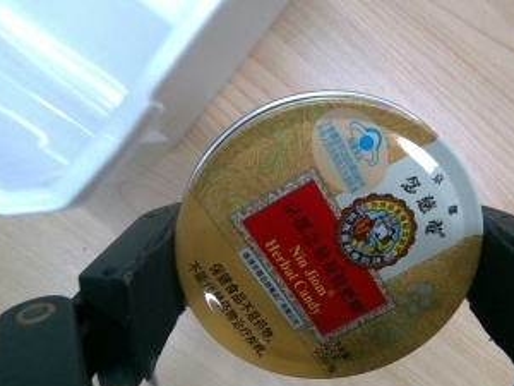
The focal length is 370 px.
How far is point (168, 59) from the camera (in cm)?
10.0
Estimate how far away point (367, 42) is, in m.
0.222
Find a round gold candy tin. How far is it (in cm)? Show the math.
Position in the image: (329, 223)
Edge pixels: (177, 235), (480, 235)
Span in the image = 480 - 177 = 303 px
True span: about 6.6 cm
Depth = focal length * true span / span in the image = 370 * 6.6 / 303 = 8.1 cm
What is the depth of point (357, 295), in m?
0.085
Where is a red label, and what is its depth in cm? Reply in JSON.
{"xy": [292, 227], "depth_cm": 7.9}
